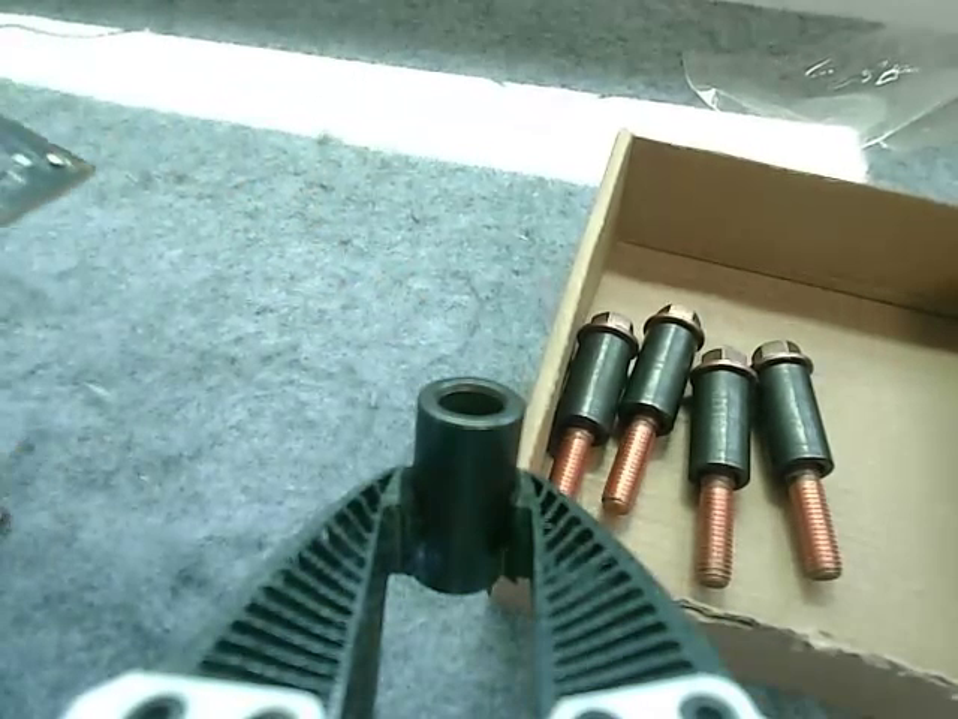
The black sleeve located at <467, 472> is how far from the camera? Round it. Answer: 4 inches.
